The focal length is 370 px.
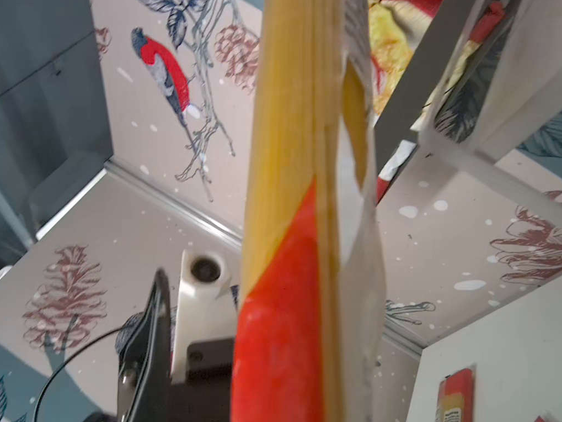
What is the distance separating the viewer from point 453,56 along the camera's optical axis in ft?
1.112

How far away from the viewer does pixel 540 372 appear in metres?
0.504

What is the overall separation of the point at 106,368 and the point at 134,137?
0.501 meters

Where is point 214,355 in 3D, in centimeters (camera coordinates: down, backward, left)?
(8.3, -22.0, 4.0)

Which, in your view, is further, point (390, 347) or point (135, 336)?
point (390, 347)

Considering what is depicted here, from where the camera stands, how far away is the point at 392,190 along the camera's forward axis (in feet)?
2.256

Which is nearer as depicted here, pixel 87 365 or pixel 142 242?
pixel 87 365

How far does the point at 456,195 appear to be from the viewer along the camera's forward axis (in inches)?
24.72

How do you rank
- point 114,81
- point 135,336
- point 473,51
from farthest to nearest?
point 114,81 > point 473,51 > point 135,336

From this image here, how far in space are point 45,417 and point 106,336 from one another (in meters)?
0.172

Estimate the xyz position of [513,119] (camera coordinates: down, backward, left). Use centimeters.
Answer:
(-3.3, -14.5, -9.2)

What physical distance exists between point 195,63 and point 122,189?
1.466 feet

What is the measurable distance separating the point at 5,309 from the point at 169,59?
600 mm

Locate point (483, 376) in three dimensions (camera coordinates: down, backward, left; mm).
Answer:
(273, -613, -356)

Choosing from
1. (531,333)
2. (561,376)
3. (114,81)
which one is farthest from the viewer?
(114,81)

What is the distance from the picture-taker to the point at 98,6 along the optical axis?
73.3 centimetres

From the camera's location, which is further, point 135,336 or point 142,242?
point 142,242

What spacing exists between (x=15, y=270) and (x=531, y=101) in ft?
3.282

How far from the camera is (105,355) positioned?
0.795 metres

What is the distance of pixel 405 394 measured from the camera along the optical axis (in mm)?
878

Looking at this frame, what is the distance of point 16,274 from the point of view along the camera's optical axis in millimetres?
845

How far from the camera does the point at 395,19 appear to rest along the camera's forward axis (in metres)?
0.364

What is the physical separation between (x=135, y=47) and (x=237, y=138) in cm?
24.6
